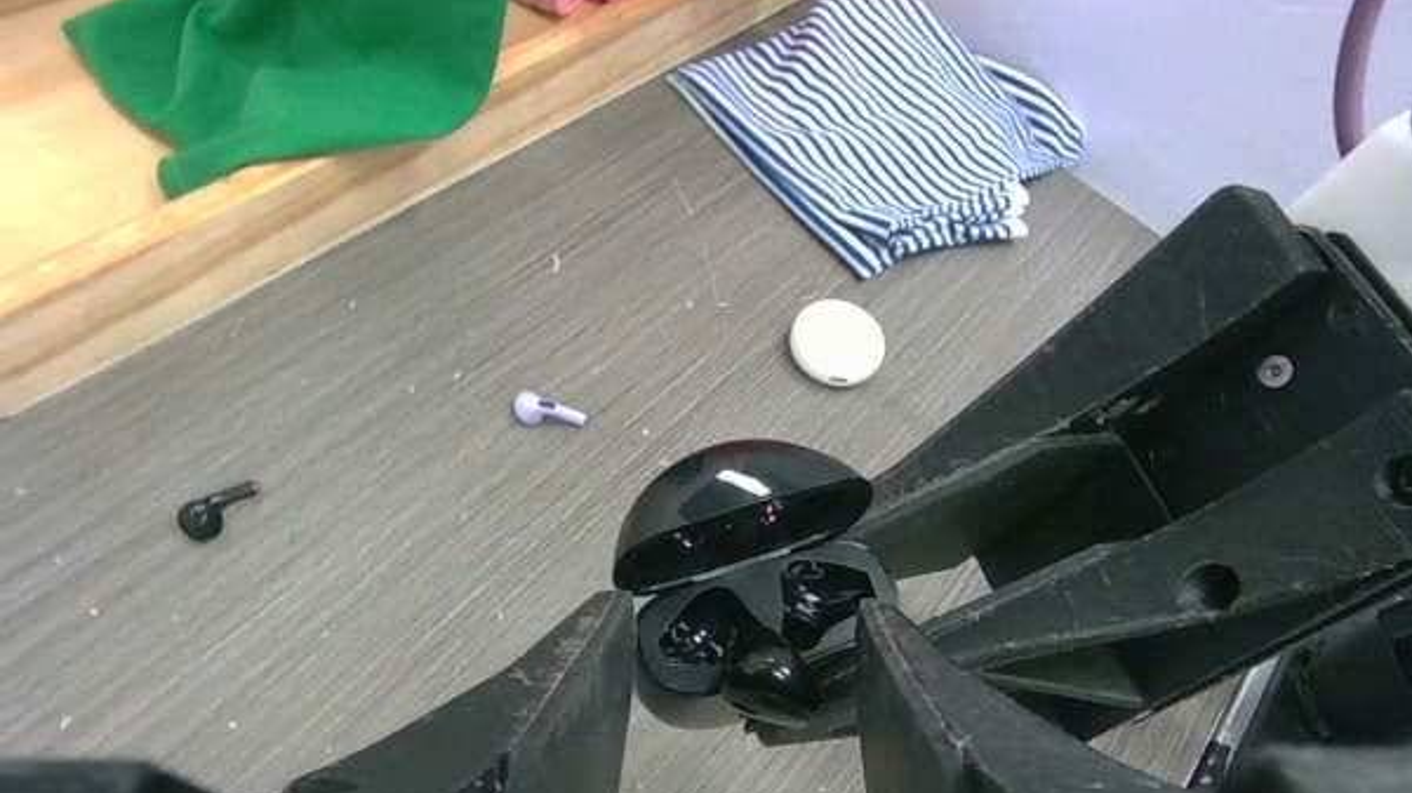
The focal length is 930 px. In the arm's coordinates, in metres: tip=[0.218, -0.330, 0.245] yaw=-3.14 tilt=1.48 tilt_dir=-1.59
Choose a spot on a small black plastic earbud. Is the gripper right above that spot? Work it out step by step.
Small black plastic earbud: at (201, 518)
Going straight down, the gripper lands at: (730, 635)
Offset right in the image: about -0.175 m
Offset up in the image: about 0.127 m
Image right, in the arm's axes = (cos(yaw), sin(yaw)) = (cos(-3.14), sin(-3.14)) = (-1.000, -0.002)
Image up, in the arm's axes = (-sin(yaw), cos(yaw)) = (0.002, -1.000)
Move = offset right * image right + offset up * image up = -0.175 * (-1.000, -0.002) + 0.127 * (0.002, -1.000) = (0.175, -0.127) m
Goal = tip + move = (0.218, -0.330) + (0.175, -0.127) = (0.393, -0.457) m
Distance to move = sqrt(0.175^2 + (-0.127)^2) = 0.216 m
Lined up (within 0.02 m)? 0.216 >= 0.02, so no
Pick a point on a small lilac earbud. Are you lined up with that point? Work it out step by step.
Small lilac earbud: at (530, 410)
Going straight down, the gripper lands at: (730, 635)
Offset right in the image: about -0.058 m
Offset up in the image: about 0.201 m
Image right, in the arm's axes = (cos(yaw), sin(yaw)) = (cos(-3.14), sin(-3.14)) = (-1.000, -0.002)
Image up, in the arm's axes = (-sin(yaw), cos(yaw)) = (0.002, -1.000)
Move = offset right * image right + offset up * image up = -0.058 * (-1.000, -0.002) + 0.201 * (0.002, -1.000) = (0.058, -0.201) m
Goal = tip + move = (0.218, -0.330) + (0.058, -0.201) = (0.276, -0.531) m
Distance to move = sqrt(0.058^2 + (-0.201)^2) = 0.209 m
Lined up (within 0.02 m)? 0.209 >= 0.02, so no
